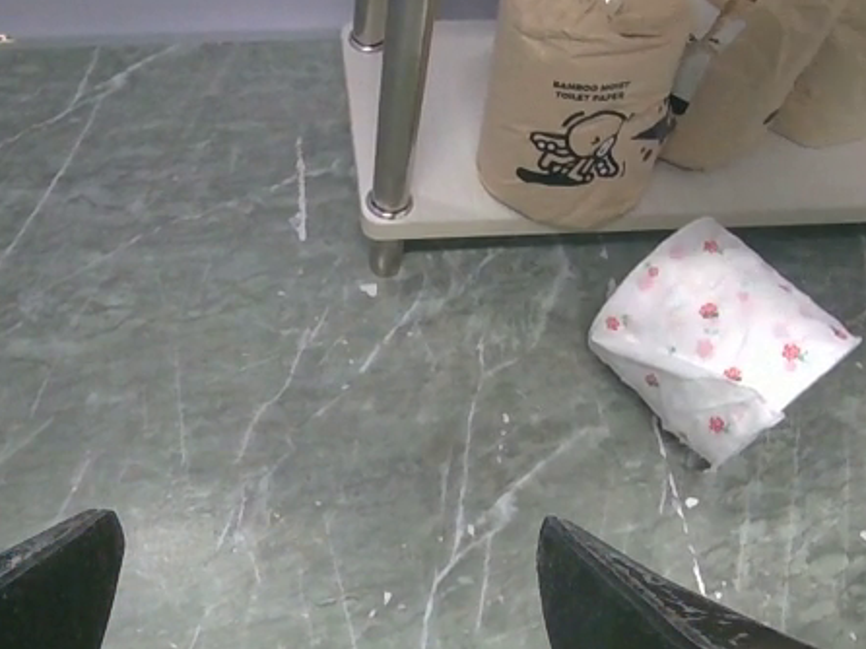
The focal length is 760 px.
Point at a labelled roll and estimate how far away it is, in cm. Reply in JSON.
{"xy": [583, 86], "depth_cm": 40.1}
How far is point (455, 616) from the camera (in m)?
0.45
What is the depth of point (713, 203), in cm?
50.9
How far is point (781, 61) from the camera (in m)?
0.44
